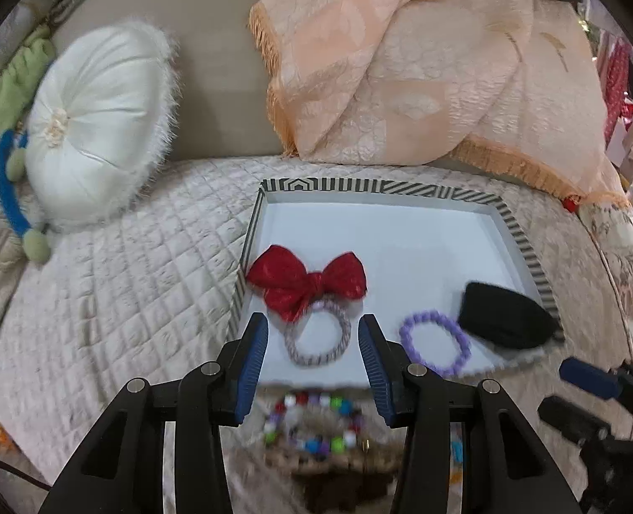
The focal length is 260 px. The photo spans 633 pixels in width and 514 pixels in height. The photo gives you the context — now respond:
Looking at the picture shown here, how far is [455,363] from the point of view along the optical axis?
0.636 ft

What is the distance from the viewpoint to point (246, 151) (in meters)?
0.435

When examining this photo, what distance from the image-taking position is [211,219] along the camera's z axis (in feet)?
1.025

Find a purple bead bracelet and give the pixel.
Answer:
(458,334)

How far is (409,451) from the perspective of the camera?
4.6 centimetres

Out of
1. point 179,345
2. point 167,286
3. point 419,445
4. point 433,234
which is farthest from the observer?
point 433,234

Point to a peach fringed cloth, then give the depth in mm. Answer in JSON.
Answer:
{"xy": [420, 70], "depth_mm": 279}

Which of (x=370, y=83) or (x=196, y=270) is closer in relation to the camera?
(x=196, y=270)

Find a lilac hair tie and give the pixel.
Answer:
[347,329]

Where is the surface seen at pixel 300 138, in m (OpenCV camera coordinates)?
(-0.024, -0.185, 0.375)

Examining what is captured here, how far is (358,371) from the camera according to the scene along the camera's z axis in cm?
19.5

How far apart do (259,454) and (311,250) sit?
7.96 inches

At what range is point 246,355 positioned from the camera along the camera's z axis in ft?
0.277

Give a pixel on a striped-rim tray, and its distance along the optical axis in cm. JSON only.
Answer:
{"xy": [520, 237], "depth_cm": 25.4}

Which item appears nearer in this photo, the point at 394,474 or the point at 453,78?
the point at 394,474

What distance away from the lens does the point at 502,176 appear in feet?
1.230

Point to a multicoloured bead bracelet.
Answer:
(315, 422)

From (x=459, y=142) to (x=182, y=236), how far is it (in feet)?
1.406

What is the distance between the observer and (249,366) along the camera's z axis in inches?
3.22

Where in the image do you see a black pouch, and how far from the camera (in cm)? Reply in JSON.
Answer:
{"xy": [504, 317], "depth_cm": 19.1}

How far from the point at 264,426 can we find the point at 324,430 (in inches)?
1.99

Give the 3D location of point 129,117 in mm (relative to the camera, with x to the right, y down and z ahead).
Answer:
(-255, -193, 247)

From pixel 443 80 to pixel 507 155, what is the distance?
175 mm
